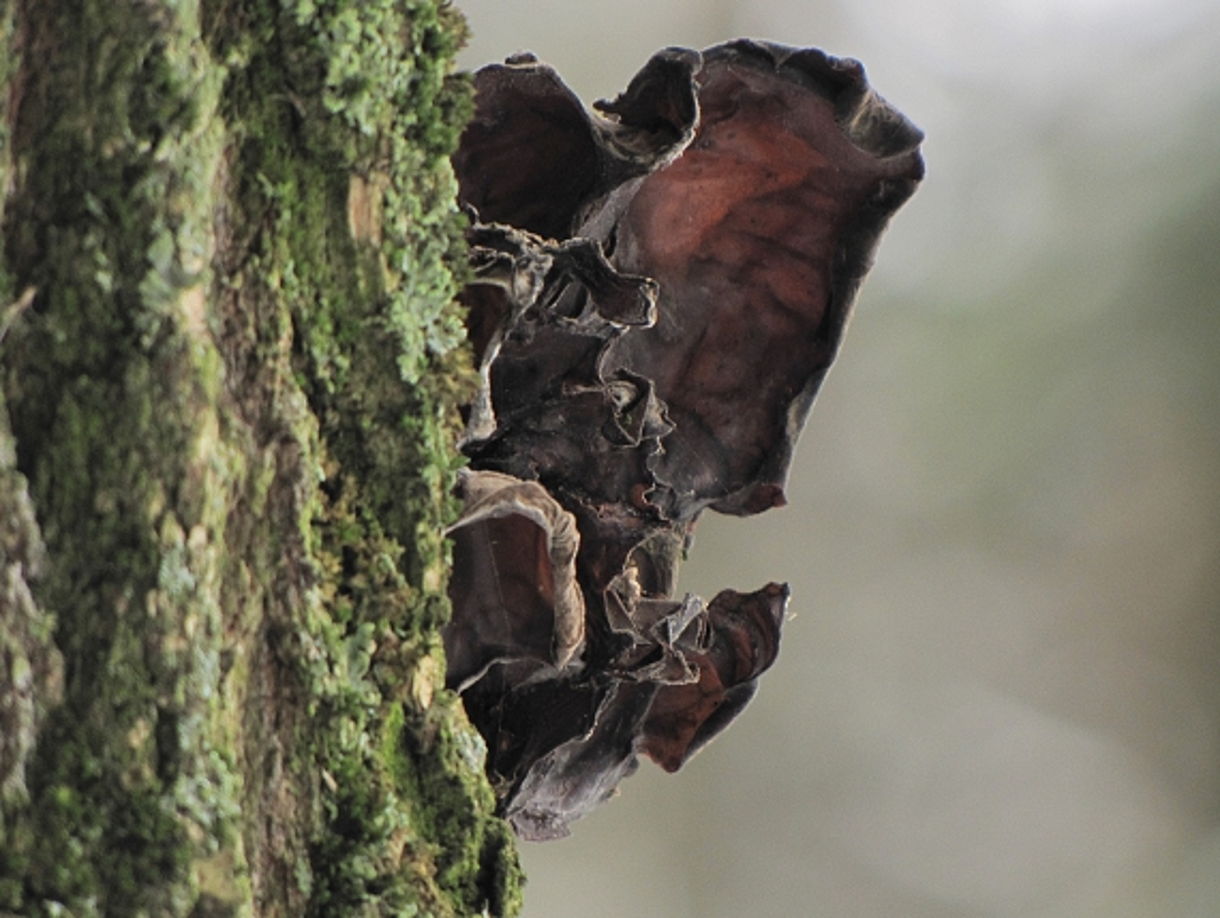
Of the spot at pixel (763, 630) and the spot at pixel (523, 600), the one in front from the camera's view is the spot at pixel (523, 600).
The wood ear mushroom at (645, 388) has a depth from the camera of 20 centimetres.
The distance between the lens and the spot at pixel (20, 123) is 15 centimetres.
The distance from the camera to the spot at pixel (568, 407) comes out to 20 centimetres.
